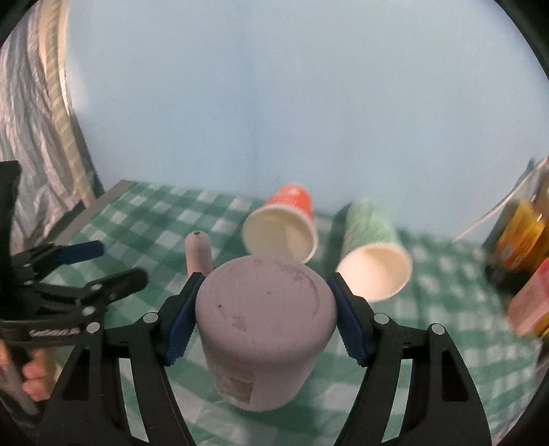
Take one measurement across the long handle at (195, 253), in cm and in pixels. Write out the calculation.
Physical span ≈ 1.8 cm
Edges: (185, 254), (211, 252)
Span in the image = √((211 - 185)² + (254 - 252)²) = 26 px
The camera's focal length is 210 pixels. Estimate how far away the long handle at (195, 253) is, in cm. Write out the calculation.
Depth = focal length × physical span / span in the image = 210 × 1.8 / 26 = 14.5 cm
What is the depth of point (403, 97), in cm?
20.0
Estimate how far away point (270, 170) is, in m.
0.332
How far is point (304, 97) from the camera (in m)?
0.246
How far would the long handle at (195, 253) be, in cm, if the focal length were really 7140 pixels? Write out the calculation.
Depth = focal length × physical span / span in the image = 7140 × 1.8 / 26 = 494.3 cm
